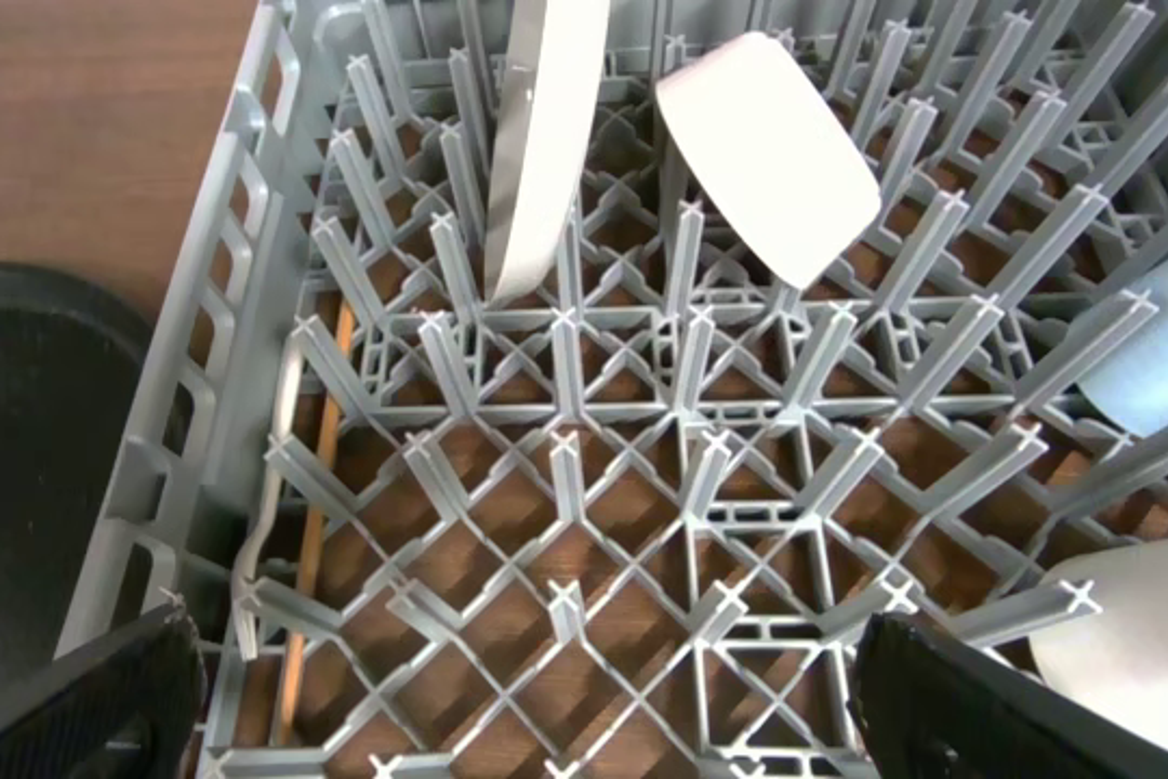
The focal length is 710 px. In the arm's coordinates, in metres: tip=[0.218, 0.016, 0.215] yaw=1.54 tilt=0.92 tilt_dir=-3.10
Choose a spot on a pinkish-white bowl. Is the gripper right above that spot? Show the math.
Pinkish-white bowl: pixel (764, 154)
Going straight down, the gripper lands at: (580, 725)
Error right in the image ≈ 0.082 m
Error up in the image ≈ 0.201 m
Image right, in the arm's axes = (cos(yaw), sin(yaw)) = (cos(1.54), sin(1.54)) = (0.031, 1.000)
Image up, in the arm's axes = (-sin(yaw), cos(yaw)) = (-1.000, 0.031)
Move = error right × image right + error up × image up = 0.082 × (0.031, 1.000) + 0.201 × (-1.000, 0.031) = (-0.198, 0.088) m
Target = tip + move = (0.218, 0.016) + (-0.198, 0.088) = (0.020, 0.104) m
Length of the move = √((-0.198)² + 0.088²) = 0.217 m
Lined up (within 0.02 m)? 0.217 ≥ 0.02, so no
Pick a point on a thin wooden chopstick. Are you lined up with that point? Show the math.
Thin wooden chopstick: pixel (310, 542)
Going straight down, the gripper lands at: (580, 725)
Error right in the image ≈ -0.122 m
Error up in the image ≈ 0.076 m
Image right, in the arm's axes = (cos(yaw), sin(yaw)) = (cos(1.54), sin(1.54)) = (0.031, 1.000)
Image up, in the arm's axes = (-sin(yaw), cos(yaw)) = (-1.000, 0.031)
Move = error right × image right + error up × image up = -0.122 × (0.031, 1.000) + 0.076 × (-1.000, 0.031) = (-0.080, -0.120) m
Target = tip + move = (0.218, 0.016) + (-0.080, -0.120) = (0.138, -0.104) m
Length of the move = √((-0.080)² + (-0.120)²) = 0.144 m
Lined up (within 0.02 m)? 0.144 ≥ 0.02, so no
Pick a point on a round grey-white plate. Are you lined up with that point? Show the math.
Round grey-white plate: pixel (548, 130)
Going straight down, the gripper lands at: (580, 725)
Error right in the image ≈ -0.001 m
Error up in the image ≈ 0.172 m
Image right, in the arm's axes = (cos(yaw), sin(yaw)) = (cos(1.54), sin(1.54)) = (0.031, 1.000)
Image up, in the arm's axes = (-sin(yaw), cos(yaw)) = (-1.000, 0.031)
Move = error right × image right + error up × image up = -0.001 × (0.031, 1.000) + 0.172 × (-1.000, 0.031) = (-0.172, 0.004) m
Target = tip + move = (0.218, 0.016) + (-0.172, 0.004) = (0.046, 0.020) m
Length of the move = √((-0.172)² + 0.004²) = 0.172 m
Lined up (within 0.02 m)? 0.172 ≥ 0.02, so no
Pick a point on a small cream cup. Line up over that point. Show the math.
Small cream cup: pixel (1156, 615)
Going straight down, the gripper lands at: (580, 725)
Error right in the image ≈ 0.181 m
Error up in the image ≈ 0.028 m
Image right, in the arm's axes = (cos(yaw), sin(yaw)) = (cos(1.54), sin(1.54)) = (0.031, 1.000)
Image up, in the arm's axes = (-sin(yaw), cos(yaw)) = (-1.000, 0.031)
Move = error right × image right + error up × image up = 0.181 × (0.031, 1.000) + 0.028 × (-1.000, 0.031) = (-0.022, 0.182) m
Target = tip + move = (0.218, 0.016) + (-0.022, 0.182) = (0.196, 0.198) m
Length of the move = √((-0.022)² + 0.182²) = 0.183 m
Lined up before moving (within 0.02 m)? 0.183 ≥ 0.02, so no
